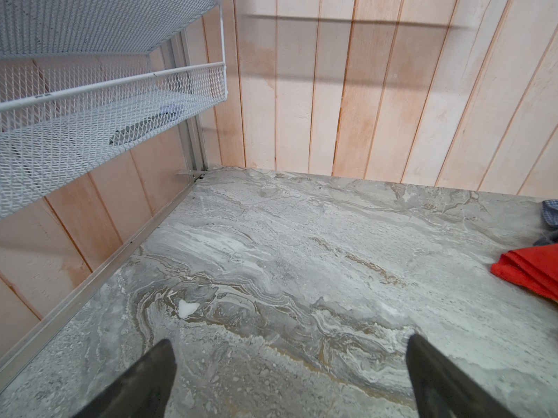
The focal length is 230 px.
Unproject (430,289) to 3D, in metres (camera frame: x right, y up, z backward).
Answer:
(0.166, -0.082, -0.244)

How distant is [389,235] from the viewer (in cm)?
31.5

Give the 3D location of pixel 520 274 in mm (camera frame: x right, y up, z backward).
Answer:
(266, -67, -241)

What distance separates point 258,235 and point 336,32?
0.311 meters

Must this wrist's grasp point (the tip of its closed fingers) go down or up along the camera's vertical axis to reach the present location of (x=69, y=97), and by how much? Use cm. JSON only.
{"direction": "up", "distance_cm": 11.4}

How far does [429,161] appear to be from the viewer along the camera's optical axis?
0.413 metres

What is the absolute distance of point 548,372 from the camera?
0.584 feet

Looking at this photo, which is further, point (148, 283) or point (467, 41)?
point (467, 41)

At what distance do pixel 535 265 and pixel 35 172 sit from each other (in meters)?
0.429

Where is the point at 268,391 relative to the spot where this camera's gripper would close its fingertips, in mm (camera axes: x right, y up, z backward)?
(-12, -79, -86)

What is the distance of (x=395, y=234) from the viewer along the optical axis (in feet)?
1.037

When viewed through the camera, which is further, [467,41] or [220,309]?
[467,41]

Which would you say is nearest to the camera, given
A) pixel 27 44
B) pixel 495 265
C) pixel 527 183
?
pixel 27 44

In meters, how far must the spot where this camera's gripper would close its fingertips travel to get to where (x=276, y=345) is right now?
0.129

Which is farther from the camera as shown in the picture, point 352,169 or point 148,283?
point 352,169

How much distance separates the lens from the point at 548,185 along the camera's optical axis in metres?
0.389

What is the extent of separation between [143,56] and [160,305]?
0.323 m

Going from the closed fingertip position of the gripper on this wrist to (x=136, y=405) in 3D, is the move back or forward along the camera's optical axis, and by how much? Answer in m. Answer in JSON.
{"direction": "back", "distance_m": 0.021}

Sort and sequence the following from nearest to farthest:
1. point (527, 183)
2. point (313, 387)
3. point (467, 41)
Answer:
point (313, 387), point (467, 41), point (527, 183)

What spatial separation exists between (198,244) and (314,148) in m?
0.266

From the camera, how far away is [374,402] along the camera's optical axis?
16.9 cm

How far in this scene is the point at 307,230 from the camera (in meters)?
0.330

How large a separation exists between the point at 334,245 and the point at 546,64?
39.3 cm

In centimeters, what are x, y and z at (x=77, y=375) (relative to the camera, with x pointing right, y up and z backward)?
(-16.2, -12.6, -19.5)

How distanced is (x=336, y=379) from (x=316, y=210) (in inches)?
8.77

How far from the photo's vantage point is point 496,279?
253mm

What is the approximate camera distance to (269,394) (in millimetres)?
177
